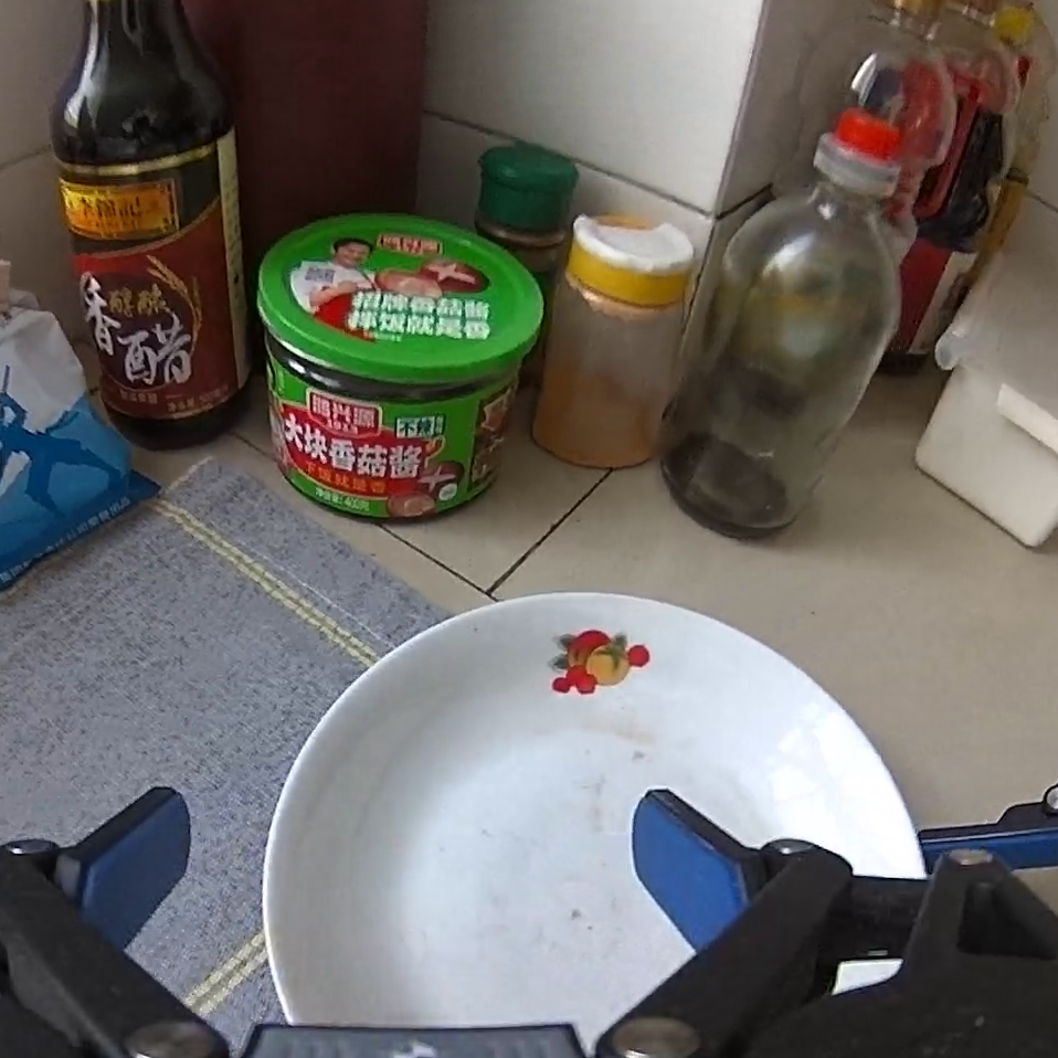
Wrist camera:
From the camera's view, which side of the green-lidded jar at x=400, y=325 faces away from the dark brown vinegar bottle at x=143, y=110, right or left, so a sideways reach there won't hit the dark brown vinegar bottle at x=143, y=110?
Right
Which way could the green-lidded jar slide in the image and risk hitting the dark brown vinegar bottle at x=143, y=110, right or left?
Left
